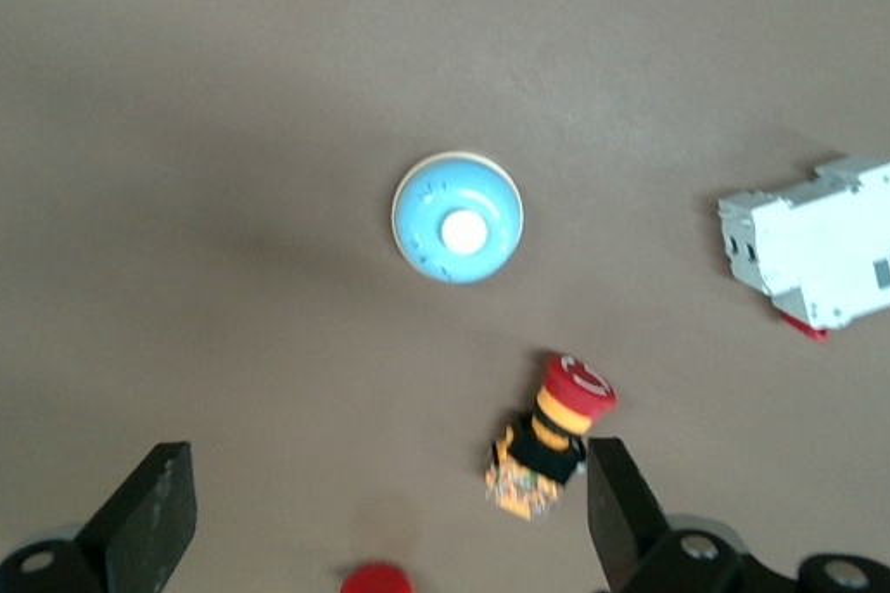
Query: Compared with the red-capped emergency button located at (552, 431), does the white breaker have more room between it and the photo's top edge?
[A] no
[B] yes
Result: A
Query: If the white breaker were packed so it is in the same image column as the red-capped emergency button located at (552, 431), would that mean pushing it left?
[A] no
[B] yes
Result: B
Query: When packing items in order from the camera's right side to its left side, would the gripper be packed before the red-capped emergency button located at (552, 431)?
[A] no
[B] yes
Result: A
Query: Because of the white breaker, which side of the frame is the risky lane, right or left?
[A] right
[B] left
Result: A
